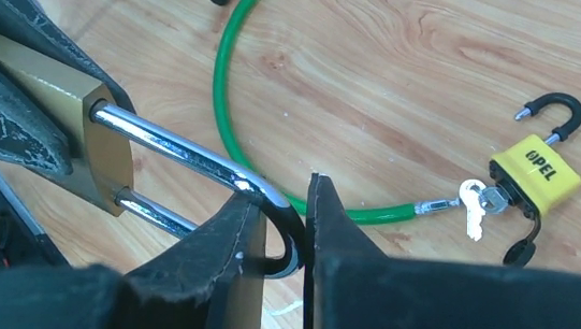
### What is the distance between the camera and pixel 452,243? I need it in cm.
approx. 32.5 cm

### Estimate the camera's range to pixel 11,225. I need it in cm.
approx. 48.5 cm

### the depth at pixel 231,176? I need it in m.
approx. 0.124 m

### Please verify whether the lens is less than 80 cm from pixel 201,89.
yes

